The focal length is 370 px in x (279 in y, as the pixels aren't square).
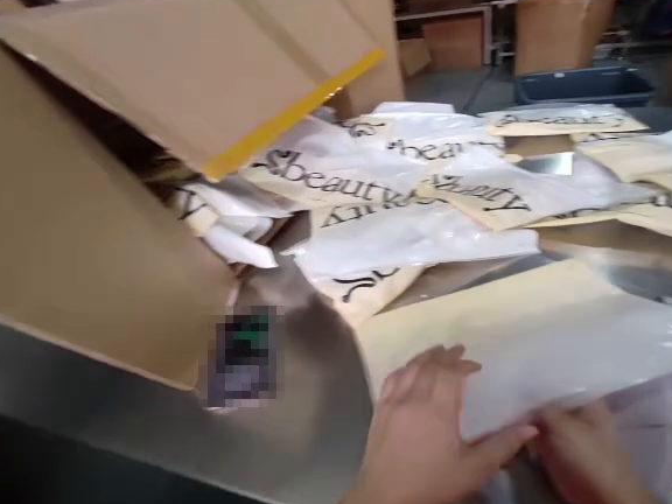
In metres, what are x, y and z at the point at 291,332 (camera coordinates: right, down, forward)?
(-0.076, 0.192, 0.704)

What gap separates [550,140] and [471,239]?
51.8cm

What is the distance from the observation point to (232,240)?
58.7 centimetres

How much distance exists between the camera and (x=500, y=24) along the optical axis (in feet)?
10.348

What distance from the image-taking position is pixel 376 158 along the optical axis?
794 mm

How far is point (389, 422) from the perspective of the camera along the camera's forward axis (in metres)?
0.280

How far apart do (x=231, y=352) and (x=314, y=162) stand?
1.592 ft

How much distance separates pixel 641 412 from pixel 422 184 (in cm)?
60.0

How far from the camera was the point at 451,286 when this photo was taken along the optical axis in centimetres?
56.5

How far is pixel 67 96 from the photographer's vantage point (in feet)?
1.295

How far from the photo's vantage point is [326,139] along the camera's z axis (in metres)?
0.781

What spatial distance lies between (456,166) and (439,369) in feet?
2.084

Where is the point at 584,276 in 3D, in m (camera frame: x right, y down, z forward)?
(0.362, 0.048, 0.494)

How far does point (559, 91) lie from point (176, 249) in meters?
1.573

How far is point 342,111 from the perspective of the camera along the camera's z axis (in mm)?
952

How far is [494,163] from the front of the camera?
0.746 metres

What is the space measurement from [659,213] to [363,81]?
79.3 centimetres

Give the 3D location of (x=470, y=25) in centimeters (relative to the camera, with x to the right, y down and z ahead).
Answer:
(130.2, -292.8, 321.7)
